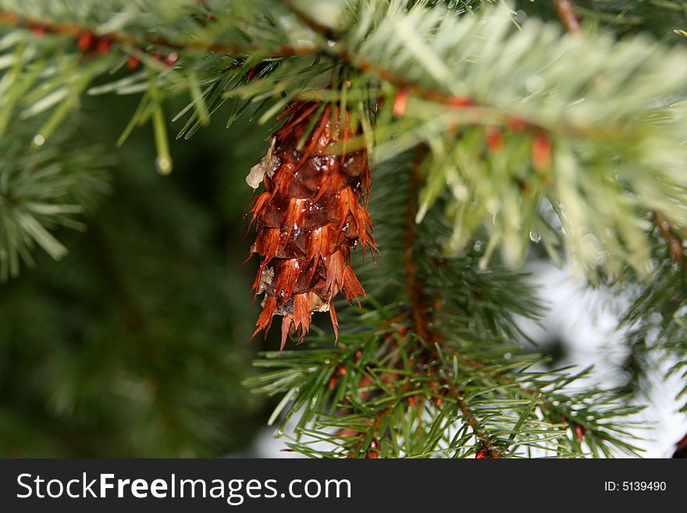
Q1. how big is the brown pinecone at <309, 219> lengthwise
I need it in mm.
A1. 70

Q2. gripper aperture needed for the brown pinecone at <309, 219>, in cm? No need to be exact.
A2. 4

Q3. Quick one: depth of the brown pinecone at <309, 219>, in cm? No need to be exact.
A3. 26

